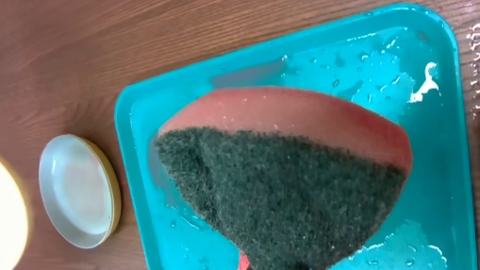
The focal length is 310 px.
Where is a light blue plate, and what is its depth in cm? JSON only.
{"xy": [76, 190], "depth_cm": 51.4}
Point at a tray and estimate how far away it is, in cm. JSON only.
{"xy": [138, 108], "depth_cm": 41.7}
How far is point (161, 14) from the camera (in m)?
0.374
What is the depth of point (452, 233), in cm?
26.8
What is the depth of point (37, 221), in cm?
61.1
